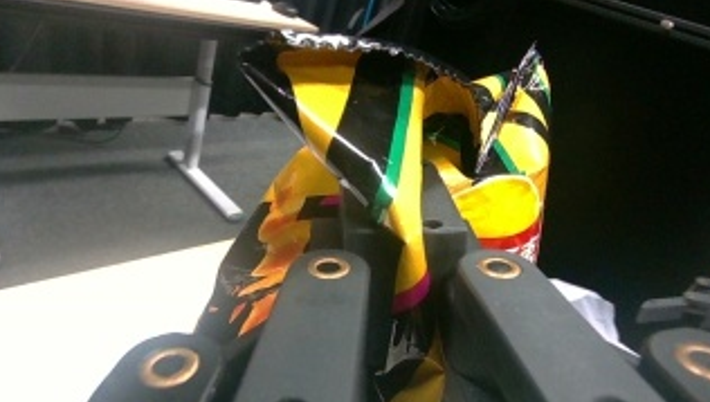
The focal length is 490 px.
Question: I'm trying to figure out if the surface at (632, 295) or the surface at (14, 7) is closer to the camera. Which?
Answer: The surface at (14, 7)

Question: Compute the depth of the surface at (5, 138) in camera coordinates.
Answer: ~183.9 centimetres

Question: Can you tell how far the surface at (77, 84) is from the camera?
Answer: ~156.2 centimetres

Question: Which is farther away in this picture, the surface at (380, 263) or the surface at (517, 320)?
Answer: The surface at (380, 263)

Question: What is the depth value of the surface at (48, 117)?
Answer: ~156.2 centimetres

Question: What is the Euclidean distance between the surface at (380, 263) and the surface at (632, 295)?
Answer: ~129.6 centimetres

